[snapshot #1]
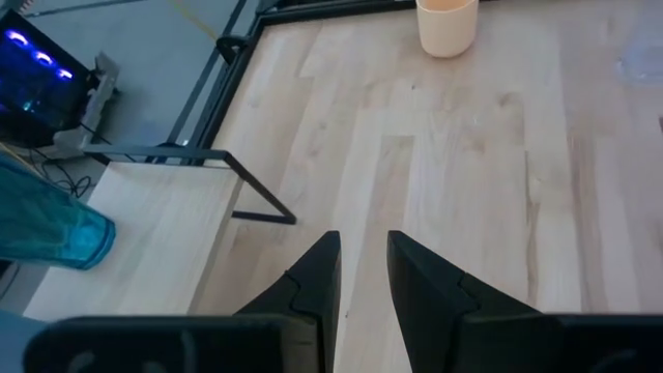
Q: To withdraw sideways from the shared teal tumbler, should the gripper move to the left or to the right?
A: right
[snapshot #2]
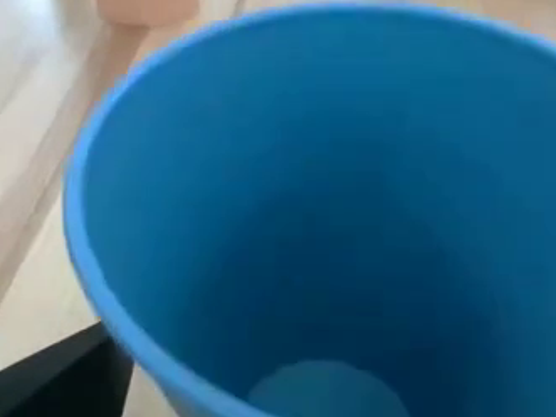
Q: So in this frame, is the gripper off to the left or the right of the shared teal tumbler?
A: left
